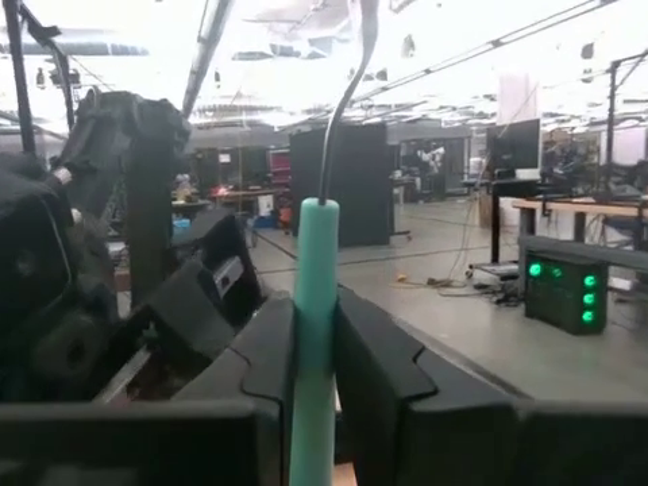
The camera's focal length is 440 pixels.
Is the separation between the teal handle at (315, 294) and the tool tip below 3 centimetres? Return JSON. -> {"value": true}
